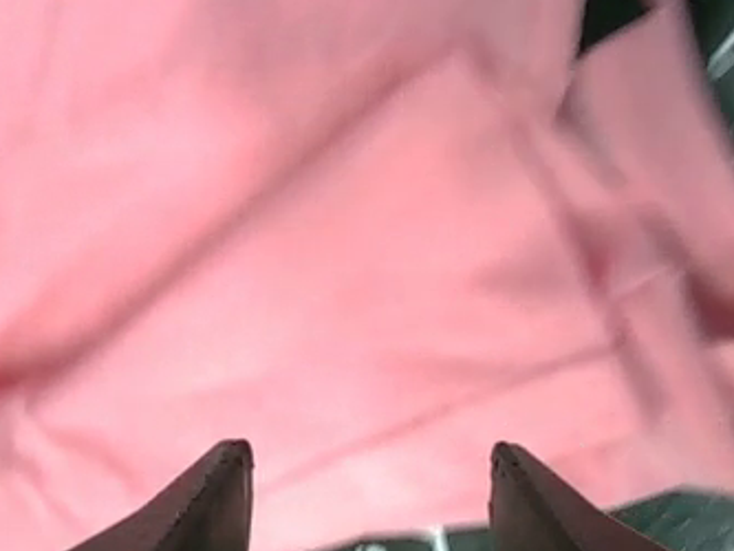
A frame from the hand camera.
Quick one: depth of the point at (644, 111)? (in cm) 19.6 centimetres
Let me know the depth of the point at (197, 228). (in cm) 23.3 centimetres
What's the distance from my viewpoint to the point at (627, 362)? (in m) 0.203 metres
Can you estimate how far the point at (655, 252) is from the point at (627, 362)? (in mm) 27 millimetres
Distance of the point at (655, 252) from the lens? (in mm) 202 millimetres
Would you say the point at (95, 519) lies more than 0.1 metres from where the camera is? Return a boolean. True
